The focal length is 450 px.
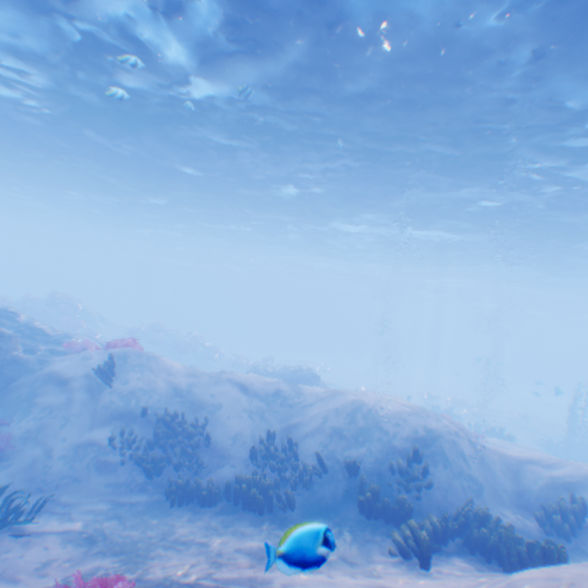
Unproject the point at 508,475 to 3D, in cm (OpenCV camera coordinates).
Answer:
(565, 480, 1217)

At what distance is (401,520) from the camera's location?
31.1ft

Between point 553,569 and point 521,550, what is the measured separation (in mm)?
2836

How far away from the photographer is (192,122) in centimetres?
1869

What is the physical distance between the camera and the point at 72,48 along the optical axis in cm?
1406

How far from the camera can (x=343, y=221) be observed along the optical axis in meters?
33.1

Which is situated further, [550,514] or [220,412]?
[220,412]

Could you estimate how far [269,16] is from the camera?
11.4m

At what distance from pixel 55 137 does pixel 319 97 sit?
15660mm

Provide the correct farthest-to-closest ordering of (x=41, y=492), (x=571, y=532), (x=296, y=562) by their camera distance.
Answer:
(x=41, y=492)
(x=571, y=532)
(x=296, y=562)

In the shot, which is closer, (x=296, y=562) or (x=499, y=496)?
(x=296, y=562)

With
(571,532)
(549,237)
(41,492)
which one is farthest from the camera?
(549,237)

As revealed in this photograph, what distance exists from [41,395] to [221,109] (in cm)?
1197

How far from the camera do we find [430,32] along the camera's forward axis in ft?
37.1

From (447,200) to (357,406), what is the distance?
15822 mm

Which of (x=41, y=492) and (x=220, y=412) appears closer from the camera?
(x=41, y=492)

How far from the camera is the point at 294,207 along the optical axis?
30924 mm

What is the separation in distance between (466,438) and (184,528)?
7.65 m

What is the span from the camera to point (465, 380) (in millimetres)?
66531

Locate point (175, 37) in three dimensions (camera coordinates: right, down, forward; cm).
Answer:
(-345, -742, 1277)

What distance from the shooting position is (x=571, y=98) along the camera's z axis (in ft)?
44.1

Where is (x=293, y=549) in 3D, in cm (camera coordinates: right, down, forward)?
(-2, 247, 434)

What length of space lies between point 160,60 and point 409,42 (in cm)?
773
